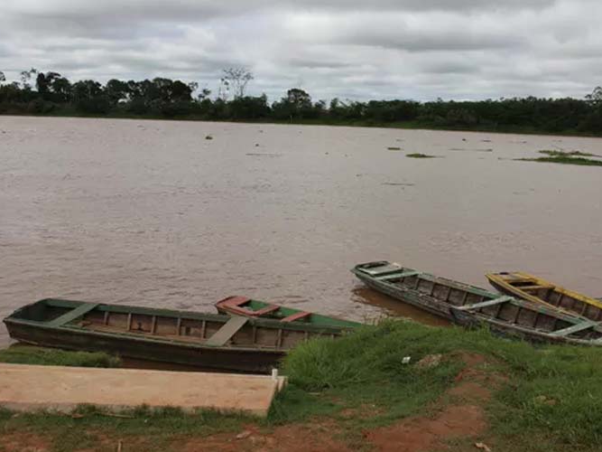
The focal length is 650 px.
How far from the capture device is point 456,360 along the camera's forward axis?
658 centimetres

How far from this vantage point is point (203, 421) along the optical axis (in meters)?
5.24

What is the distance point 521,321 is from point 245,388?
25.6 ft

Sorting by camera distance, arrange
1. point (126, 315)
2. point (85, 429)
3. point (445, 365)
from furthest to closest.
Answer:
point (126, 315), point (445, 365), point (85, 429)

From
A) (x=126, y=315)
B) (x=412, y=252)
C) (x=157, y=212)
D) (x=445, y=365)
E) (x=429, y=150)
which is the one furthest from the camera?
(x=429, y=150)

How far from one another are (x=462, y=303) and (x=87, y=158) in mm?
34897

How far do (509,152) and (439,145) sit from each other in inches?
343

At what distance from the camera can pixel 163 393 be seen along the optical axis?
5.63m

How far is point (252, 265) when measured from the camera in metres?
16.7

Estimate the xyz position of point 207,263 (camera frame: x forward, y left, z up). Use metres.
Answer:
(16.73, 2.41, -0.96)

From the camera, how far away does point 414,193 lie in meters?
31.5

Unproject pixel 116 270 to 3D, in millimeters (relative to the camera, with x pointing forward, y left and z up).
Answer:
(15689, 4421, -1073)

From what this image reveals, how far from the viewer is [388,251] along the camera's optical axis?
62.3 feet

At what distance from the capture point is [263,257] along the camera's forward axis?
17.6m

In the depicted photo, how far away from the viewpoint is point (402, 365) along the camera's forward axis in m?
6.76

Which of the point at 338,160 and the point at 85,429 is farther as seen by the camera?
the point at 338,160

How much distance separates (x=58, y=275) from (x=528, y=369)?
11695mm

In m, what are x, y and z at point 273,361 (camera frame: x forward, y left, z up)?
(9.51, 0.39, -1.97)

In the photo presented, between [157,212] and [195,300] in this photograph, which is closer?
[195,300]

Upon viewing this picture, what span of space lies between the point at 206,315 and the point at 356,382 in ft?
16.6

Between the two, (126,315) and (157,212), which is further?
(157,212)

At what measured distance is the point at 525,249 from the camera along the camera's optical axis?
785 inches

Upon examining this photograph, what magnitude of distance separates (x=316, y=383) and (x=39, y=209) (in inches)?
762
